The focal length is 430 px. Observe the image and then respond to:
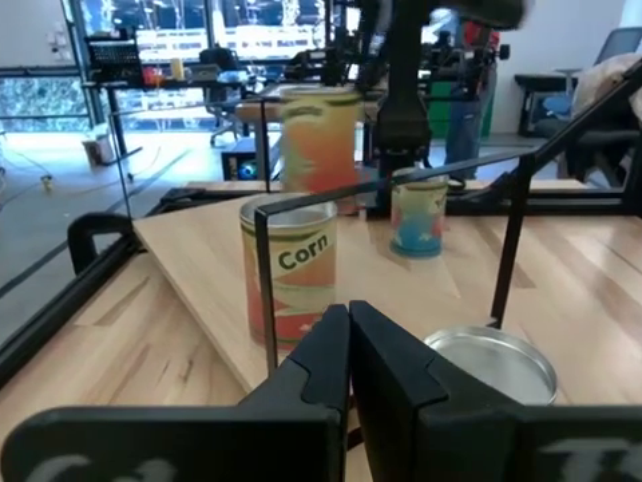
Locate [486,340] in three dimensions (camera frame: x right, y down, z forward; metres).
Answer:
(0.092, 0.056, 0.245)

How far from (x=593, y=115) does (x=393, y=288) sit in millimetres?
439

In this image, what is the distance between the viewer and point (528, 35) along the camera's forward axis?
3.825 m

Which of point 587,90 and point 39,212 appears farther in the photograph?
point 39,212

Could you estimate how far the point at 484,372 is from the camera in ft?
0.745

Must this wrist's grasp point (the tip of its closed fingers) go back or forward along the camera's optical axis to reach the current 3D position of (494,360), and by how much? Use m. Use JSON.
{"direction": "forward", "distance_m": 0.124}

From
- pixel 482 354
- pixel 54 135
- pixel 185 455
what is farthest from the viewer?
pixel 54 135

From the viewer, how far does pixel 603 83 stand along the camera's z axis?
245.6 cm

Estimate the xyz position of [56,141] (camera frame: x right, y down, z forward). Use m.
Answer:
(-2.539, -0.957, 4.050)

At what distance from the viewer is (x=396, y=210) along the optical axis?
54.9cm

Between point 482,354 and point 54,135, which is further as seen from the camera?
point 54,135

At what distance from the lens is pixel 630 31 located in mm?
3136

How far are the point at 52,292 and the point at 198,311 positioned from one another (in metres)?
2.017

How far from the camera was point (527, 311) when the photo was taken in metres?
0.439

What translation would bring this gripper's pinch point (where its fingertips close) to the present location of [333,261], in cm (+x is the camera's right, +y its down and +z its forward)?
(0.2, -0.6, 19.6)

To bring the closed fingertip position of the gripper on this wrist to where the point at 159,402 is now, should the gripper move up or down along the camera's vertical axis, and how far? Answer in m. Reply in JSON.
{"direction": "down", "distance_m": 0.104}

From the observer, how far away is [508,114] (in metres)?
4.049

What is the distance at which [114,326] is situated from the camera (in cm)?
41.7

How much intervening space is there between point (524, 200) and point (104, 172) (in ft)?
13.584

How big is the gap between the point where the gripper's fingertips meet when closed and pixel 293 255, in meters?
0.170

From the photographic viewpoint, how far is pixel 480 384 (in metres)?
0.066

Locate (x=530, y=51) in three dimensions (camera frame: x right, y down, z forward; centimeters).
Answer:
(184.2, -167.1, 388.5)

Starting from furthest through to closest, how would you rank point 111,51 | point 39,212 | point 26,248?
point 111,51 → point 39,212 → point 26,248

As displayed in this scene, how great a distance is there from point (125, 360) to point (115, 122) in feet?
13.003

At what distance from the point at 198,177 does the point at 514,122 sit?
290.5 cm

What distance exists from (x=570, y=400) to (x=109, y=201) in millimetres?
3344

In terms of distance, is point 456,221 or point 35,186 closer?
point 456,221
